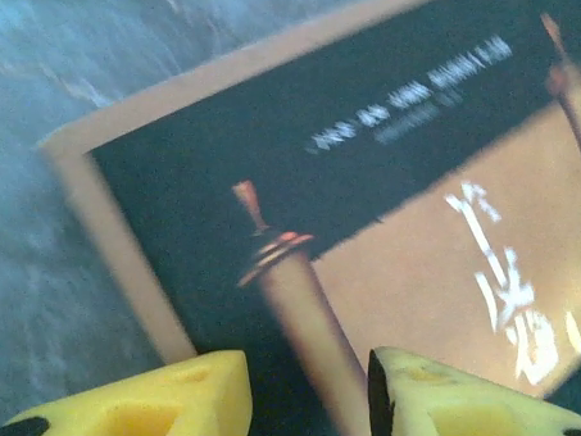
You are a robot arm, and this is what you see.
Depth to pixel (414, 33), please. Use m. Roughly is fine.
0.11 metres from the camera.
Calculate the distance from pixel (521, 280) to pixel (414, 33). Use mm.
approx 62 millimetres
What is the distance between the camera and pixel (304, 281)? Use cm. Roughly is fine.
I'd estimate 10 centimetres.
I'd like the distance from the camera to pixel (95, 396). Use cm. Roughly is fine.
Somewhere near 8 centimetres.
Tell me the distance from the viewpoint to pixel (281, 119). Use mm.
96 millimetres from the camera.
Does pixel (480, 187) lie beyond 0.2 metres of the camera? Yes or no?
no
